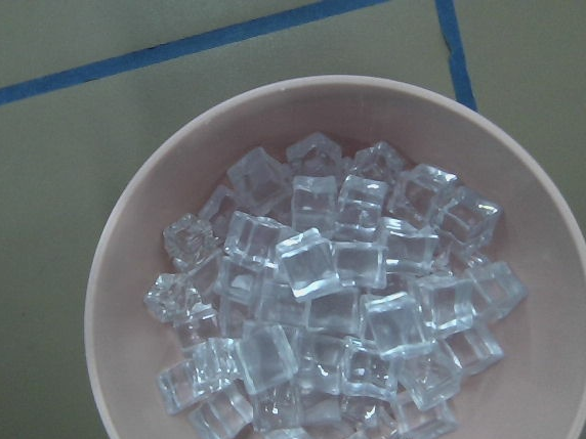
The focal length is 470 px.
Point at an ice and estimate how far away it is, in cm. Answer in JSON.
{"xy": [224, 413], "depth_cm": 23.6}
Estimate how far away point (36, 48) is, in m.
0.289
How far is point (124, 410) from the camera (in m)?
0.202
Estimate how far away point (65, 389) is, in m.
0.297
